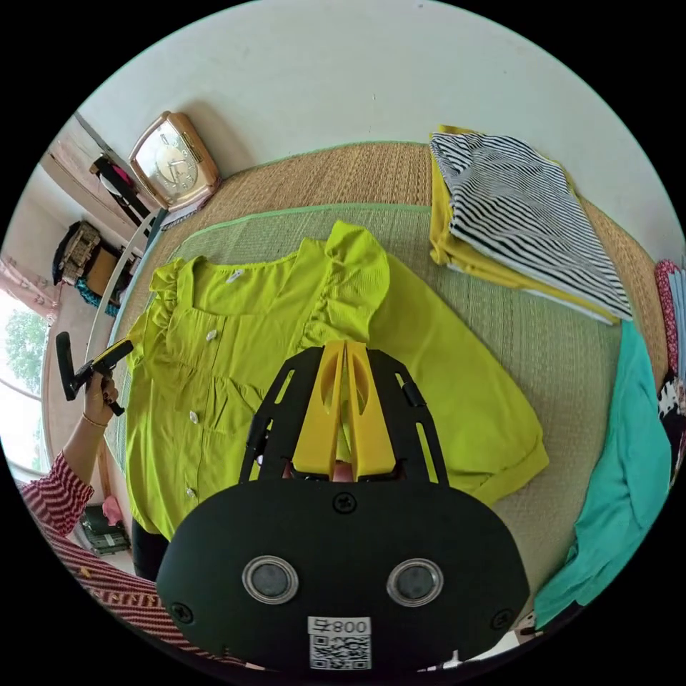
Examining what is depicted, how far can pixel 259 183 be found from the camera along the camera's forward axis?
38.5cm

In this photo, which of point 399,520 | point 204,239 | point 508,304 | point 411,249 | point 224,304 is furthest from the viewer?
point 204,239

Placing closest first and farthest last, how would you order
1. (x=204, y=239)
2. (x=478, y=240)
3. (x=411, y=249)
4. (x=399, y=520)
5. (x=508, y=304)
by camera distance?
1. (x=399, y=520)
2. (x=478, y=240)
3. (x=508, y=304)
4. (x=411, y=249)
5. (x=204, y=239)

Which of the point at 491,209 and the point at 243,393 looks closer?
the point at 491,209

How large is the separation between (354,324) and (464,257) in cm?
14.1

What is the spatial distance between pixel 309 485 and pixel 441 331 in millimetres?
200

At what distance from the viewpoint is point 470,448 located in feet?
0.535

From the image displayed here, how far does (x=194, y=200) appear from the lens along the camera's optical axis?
1.494 feet

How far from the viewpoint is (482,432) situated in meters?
0.164

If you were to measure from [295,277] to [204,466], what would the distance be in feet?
1.032

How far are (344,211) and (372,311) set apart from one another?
0.206 metres

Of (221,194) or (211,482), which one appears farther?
(221,194)

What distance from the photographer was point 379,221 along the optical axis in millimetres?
259

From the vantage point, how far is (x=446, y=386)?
7.39 inches

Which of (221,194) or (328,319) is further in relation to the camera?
(221,194)

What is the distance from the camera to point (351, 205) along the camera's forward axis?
0.278 meters

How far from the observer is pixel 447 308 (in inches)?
8.13

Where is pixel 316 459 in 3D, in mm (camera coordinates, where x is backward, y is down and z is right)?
(-61, 37, -10)

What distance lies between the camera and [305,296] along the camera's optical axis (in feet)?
0.806

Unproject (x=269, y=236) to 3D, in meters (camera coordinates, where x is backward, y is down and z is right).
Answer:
(-0.306, -0.197, -0.136)

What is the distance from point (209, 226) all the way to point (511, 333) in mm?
652

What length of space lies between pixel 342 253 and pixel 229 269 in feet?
0.756

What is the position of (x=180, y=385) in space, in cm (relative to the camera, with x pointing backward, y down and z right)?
(-27.5, 6.4, -28.9)
